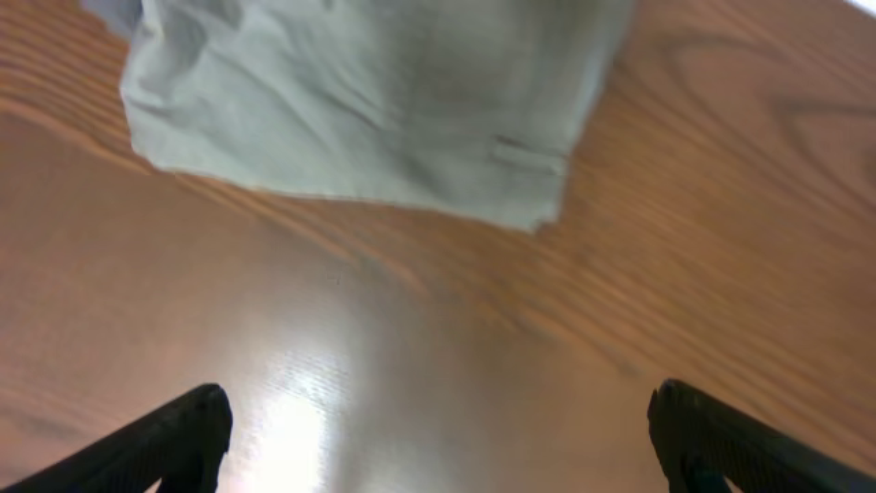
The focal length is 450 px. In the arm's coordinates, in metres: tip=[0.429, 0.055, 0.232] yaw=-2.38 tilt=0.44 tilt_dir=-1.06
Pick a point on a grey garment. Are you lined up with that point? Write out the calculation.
Grey garment: pixel (408, 103)
Going straight down, the gripper lands at: (401, 282)
Error right in the picture: about 0.002 m
Error up in the picture: about 0.120 m
Picture right, in the arm's axes = (cos(yaw), sin(yaw)) = (cos(-2.38), sin(-2.38)) = (-0.724, -0.690)
Picture up, in the arm's axes = (-sin(yaw), cos(yaw)) = (0.690, -0.724)
Move = error right * picture right + error up * picture up = 0.002 * (-0.724, -0.690) + 0.120 * (0.690, -0.724) = (0.081, -0.088) m
New position = tip + move = (0.429, 0.055) + (0.081, -0.088) = (0.510, -0.033) m
Distance to move = sqrt(0.081^2 + (-0.088)^2) = 0.120 m
Lined up (within 0.02 m)? 0.120 >= 0.02, so no
